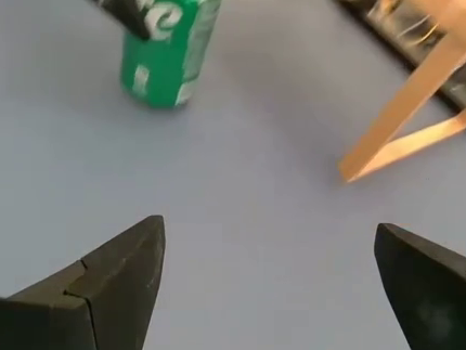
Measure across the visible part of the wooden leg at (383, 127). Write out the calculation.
True size ≈ 14.7 cm
Endpoints: (341, 174), (458, 44)
Apparent size = √((458 − 341)² + (174 − 44)²) = 175 px
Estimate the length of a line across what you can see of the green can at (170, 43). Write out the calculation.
True size ≈ 6.5 cm
Endpoints: (124, 41), (207, 45)
Apparent size = √((207 − 124)² + (45 − 41)²) = 83 px
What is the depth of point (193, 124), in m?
0.33
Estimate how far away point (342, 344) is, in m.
0.24
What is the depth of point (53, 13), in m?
0.36
